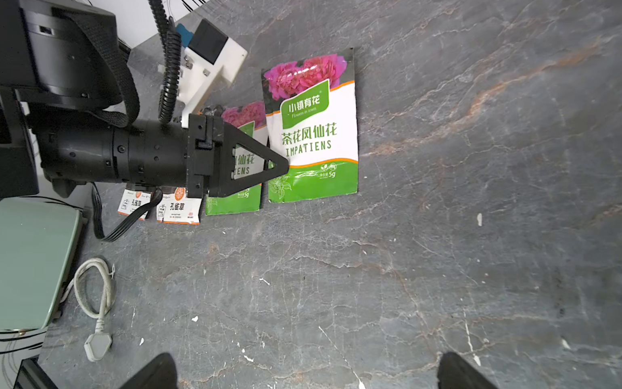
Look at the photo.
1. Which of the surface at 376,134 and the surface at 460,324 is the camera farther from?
The surface at 376,134.
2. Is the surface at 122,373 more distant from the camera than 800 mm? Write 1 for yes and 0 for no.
0
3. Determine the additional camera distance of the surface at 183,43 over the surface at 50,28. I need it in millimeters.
60 mm.
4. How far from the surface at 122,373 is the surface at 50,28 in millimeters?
407 mm.
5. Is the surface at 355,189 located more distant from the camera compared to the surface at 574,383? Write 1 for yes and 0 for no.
1
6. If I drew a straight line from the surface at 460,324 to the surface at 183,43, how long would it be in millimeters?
303 mm.
